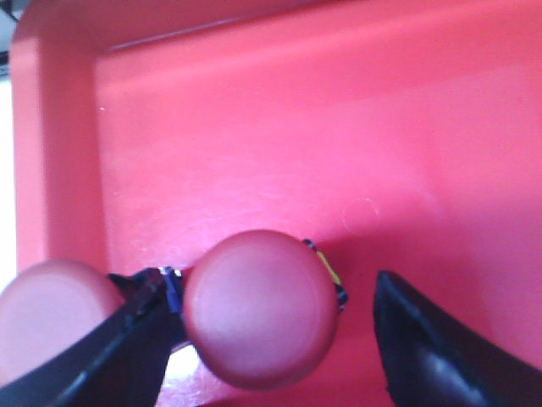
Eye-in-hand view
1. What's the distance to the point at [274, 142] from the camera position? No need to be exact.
approx. 7 in
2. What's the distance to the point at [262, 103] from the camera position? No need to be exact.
approx. 8 in
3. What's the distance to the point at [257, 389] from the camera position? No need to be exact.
approx. 4 in
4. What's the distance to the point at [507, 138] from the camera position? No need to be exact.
approx. 7 in
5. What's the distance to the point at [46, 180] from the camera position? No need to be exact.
approx. 7 in
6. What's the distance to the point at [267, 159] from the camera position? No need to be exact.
approx. 7 in
